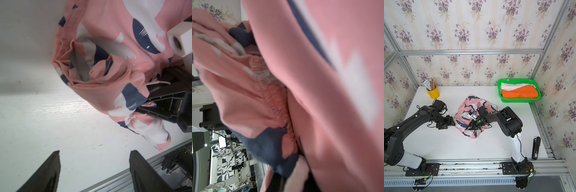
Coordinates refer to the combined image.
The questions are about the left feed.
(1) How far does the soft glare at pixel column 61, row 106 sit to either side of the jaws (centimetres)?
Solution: 4.9 to the left
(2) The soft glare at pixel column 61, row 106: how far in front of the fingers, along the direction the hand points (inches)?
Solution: 2.5
